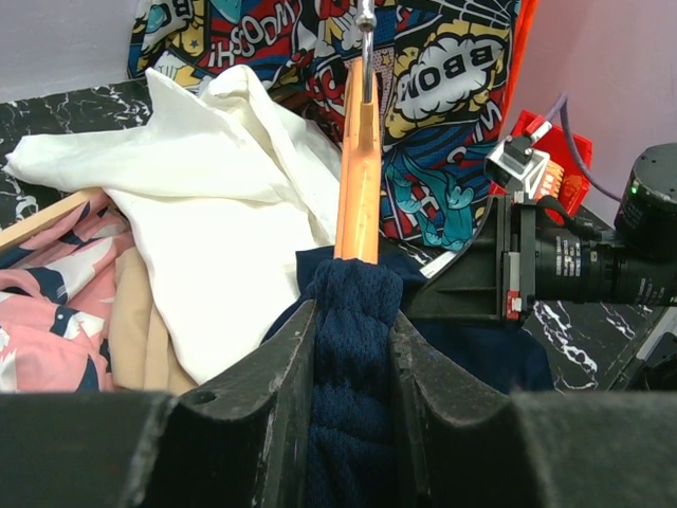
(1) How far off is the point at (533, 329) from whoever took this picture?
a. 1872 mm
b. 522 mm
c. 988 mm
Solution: b
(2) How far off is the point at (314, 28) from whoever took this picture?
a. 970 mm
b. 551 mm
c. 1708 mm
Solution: b
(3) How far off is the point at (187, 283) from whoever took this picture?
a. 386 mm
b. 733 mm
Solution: a
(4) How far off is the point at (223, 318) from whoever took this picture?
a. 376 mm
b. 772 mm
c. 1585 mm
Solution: a
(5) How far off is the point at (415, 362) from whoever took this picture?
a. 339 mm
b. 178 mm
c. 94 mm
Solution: c
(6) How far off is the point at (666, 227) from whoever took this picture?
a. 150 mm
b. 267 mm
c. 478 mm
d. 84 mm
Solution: b
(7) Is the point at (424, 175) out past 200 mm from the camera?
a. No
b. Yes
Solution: b
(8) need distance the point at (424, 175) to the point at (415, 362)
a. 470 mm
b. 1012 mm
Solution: a
